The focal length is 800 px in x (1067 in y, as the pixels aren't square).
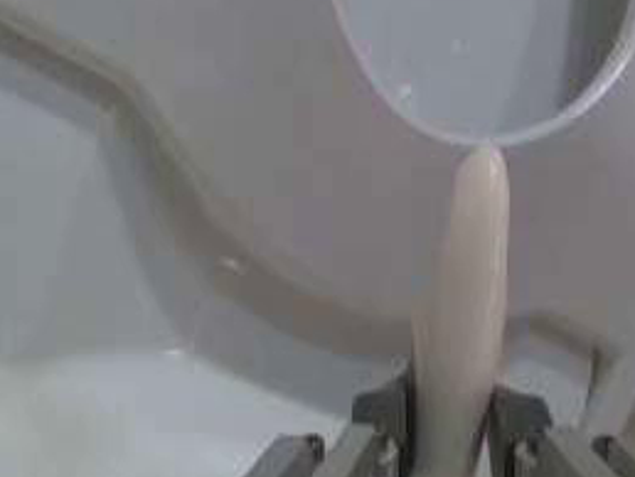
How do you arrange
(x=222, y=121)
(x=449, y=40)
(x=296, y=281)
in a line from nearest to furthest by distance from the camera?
(x=222, y=121), (x=296, y=281), (x=449, y=40)

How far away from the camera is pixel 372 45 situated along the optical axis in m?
0.37

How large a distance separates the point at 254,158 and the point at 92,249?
64 mm

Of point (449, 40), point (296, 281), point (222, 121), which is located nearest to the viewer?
point (222, 121)

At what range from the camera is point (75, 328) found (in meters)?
0.31

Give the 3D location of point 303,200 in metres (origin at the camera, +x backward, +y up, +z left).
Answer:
(-0.325, 0.012, 0.005)

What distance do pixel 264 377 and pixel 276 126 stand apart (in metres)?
0.10

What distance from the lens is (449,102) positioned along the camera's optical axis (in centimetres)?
40.0

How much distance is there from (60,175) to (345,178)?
10.7cm

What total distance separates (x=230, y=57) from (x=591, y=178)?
0.17 meters

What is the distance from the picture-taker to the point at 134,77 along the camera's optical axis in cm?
29.0

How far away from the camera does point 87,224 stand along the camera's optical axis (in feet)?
1.00

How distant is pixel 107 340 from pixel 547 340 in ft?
0.64

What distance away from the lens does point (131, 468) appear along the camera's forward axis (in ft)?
0.98

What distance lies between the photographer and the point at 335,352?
371 millimetres

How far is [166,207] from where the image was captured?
12.46 inches

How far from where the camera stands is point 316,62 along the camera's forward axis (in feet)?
1.00

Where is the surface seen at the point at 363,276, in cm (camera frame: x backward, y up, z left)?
(-34.8, -1.2, -2.0)

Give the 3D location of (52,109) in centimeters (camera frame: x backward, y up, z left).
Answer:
(-28.9, 3.5, 9.2)

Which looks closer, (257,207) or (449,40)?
(257,207)

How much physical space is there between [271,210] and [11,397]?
105 millimetres
